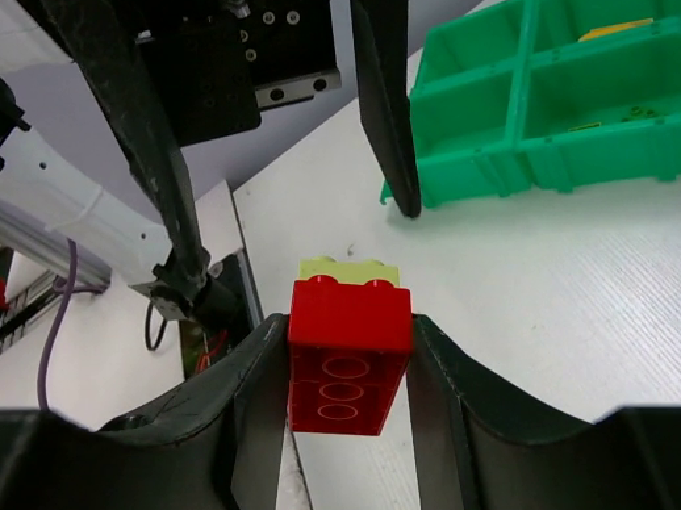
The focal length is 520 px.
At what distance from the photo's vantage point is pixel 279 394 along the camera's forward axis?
125 millimetres

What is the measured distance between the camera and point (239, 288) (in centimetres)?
70.1

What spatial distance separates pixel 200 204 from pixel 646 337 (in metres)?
0.703

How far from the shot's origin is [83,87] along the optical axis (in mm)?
724

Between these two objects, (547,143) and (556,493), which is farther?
(547,143)

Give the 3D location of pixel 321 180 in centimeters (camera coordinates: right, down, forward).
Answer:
(-2.7, -10.8, 75.4)

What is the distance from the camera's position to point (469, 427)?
7.2 cm

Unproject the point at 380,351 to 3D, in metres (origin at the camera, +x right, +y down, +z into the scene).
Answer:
(0.010, 0.024, 0.131)

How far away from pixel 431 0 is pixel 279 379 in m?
0.803

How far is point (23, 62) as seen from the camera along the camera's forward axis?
325mm

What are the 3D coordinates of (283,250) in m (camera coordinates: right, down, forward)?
(-0.078, -0.006, 0.713)

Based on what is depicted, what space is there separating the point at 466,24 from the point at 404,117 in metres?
0.527

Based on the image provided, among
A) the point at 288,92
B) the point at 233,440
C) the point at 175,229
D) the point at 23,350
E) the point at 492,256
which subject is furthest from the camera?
the point at 23,350

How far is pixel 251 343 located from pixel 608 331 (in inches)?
15.54

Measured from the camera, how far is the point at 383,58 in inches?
7.09

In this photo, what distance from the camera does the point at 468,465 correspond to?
0.070 m

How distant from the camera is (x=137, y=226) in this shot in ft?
1.815

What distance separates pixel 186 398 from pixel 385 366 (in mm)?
65

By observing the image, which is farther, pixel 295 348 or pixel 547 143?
pixel 547 143

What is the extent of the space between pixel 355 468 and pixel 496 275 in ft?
0.752

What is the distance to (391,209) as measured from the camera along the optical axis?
25.33 inches

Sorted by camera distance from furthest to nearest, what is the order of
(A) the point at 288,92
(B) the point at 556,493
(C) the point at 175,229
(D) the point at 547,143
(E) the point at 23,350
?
(E) the point at 23,350, (D) the point at 547,143, (A) the point at 288,92, (C) the point at 175,229, (B) the point at 556,493

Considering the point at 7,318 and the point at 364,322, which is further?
the point at 7,318
